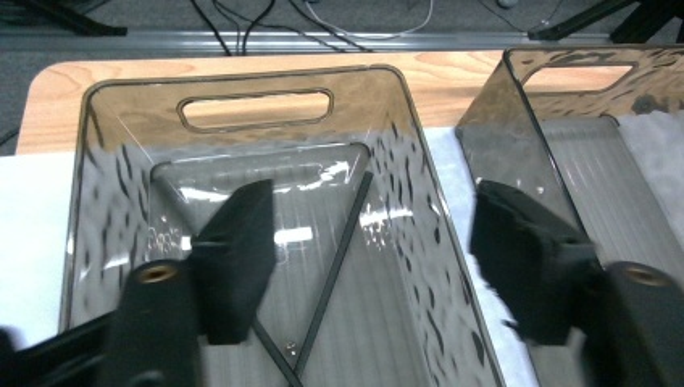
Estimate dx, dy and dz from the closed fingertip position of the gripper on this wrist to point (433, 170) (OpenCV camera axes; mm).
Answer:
(34, -19, 54)

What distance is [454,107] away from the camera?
30.8cm

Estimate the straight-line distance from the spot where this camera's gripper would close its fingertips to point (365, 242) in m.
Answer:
0.113

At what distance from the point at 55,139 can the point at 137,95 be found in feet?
0.429

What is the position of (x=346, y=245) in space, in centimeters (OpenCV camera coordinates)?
(0.2, 3.2, 21.9)

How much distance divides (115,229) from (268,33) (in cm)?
107.0

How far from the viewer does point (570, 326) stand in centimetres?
7.4

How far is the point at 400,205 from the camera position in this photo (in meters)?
0.209

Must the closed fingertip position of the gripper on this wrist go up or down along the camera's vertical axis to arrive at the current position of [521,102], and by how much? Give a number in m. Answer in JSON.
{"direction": "up", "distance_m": 0.058}

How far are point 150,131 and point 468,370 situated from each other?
20.4 centimetres

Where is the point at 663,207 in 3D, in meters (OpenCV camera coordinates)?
(0.245, 0.010, 0.264)

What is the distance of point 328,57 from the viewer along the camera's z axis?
1.041 feet

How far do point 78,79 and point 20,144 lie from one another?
0.209 ft

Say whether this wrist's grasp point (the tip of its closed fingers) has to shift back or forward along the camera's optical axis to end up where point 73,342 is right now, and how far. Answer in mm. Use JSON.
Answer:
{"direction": "back", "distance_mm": 51}

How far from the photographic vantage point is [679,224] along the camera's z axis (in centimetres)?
25.7

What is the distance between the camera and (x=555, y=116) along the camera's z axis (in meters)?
0.286

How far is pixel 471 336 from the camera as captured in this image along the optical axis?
0.148 m

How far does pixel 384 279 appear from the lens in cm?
21.6

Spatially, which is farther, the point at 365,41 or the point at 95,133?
the point at 365,41

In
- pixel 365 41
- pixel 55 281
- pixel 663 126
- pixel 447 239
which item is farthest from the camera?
pixel 365 41

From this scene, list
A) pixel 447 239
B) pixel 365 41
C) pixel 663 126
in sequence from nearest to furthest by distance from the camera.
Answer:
pixel 447 239 < pixel 663 126 < pixel 365 41

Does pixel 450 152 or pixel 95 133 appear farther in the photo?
pixel 450 152

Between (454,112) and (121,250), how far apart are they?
266 mm

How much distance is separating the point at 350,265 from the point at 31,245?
0.608ft

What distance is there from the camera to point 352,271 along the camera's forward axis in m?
0.216

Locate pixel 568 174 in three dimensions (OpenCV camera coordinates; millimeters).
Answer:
(174, -15, 268)

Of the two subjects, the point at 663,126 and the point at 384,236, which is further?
the point at 663,126
